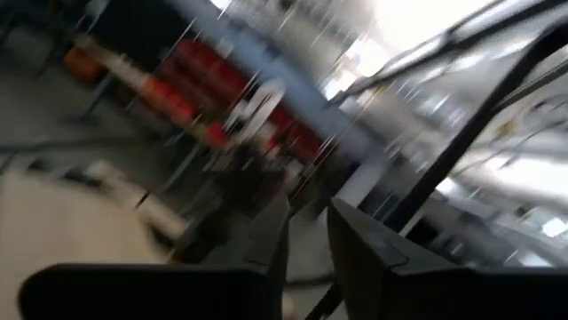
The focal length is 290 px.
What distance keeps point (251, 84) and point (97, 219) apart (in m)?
3.127

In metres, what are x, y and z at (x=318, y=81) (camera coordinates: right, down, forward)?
(0.384, -0.976, 3.432)

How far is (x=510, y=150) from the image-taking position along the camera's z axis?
2528 millimetres

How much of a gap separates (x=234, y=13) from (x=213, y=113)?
1165mm

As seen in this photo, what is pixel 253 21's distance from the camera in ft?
10.670

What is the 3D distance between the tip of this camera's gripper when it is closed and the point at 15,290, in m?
0.316

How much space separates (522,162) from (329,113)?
2.032 metres

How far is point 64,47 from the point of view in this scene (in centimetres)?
347.3

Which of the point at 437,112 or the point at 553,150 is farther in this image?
the point at 437,112

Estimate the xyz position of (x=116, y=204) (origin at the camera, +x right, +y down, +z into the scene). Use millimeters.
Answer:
(-292, 70, 492)

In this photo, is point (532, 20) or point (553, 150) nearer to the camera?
point (532, 20)

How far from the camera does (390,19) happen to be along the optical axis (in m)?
2.285

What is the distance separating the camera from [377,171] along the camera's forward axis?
3.852 m

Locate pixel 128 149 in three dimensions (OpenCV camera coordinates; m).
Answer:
(-1.780, -0.151, 3.222)

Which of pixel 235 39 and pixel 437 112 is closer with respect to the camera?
pixel 437 112

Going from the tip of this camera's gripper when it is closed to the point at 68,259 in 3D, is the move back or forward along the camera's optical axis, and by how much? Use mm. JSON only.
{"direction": "forward", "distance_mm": 220}

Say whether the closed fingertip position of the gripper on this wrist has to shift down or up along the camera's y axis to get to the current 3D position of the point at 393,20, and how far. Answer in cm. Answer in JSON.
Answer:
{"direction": "up", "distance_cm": 115.8}

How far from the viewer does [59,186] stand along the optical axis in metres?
0.427

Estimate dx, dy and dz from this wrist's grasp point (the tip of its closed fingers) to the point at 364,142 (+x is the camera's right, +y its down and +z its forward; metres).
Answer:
(0.998, -0.283, 3.593)

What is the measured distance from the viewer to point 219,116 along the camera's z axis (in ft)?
10.108

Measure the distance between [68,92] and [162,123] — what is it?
4.003 ft

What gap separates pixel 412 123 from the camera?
3412 mm

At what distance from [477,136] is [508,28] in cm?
84.2

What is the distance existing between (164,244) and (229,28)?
3077mm

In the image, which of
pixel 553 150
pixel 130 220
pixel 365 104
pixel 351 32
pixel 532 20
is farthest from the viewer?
pixel 365 104

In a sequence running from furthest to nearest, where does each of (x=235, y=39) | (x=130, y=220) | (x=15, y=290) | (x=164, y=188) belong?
(x=235, y=39) > (x=164, y=188) > (x=130, y=220) > (x=15, y=290)

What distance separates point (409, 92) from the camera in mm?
2961
